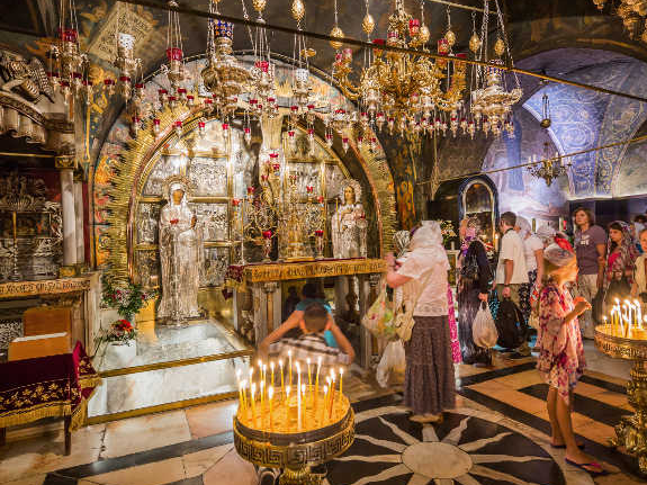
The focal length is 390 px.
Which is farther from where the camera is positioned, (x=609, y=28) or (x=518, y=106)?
(x=518, y=106)

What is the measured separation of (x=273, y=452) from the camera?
178cm

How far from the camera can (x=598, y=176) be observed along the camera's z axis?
42.4 feet

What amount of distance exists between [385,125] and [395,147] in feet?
2.18

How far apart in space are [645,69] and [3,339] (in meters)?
14.9

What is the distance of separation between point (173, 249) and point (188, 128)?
2681 millimetres

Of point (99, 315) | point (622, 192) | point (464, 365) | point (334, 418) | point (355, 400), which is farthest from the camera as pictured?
point (622, 192)

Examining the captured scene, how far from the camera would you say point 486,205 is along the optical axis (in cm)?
1208

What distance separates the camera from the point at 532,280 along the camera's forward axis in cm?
661

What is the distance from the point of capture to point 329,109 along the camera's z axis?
995cm

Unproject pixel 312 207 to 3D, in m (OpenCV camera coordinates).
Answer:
(-0.28, -0.90, 10.18)

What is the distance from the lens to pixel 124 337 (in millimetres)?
6024

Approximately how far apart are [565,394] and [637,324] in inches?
37.4

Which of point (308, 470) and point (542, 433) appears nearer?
point (308, 470)

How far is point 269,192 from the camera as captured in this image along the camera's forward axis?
9.20 m

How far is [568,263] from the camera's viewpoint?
10.0ft

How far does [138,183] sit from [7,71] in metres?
3.70

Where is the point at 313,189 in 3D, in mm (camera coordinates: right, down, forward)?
(-254, -1365, 10146)

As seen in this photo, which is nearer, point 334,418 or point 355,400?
point 334,418

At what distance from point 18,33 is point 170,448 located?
17.3 feet

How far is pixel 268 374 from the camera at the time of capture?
4323 mm

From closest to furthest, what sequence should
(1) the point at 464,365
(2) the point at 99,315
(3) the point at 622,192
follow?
(1) the point at 464,365 → (2) the point at 99,315 → (3) the point at 622,192

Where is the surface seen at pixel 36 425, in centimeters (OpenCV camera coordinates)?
(-297, 190, 407)
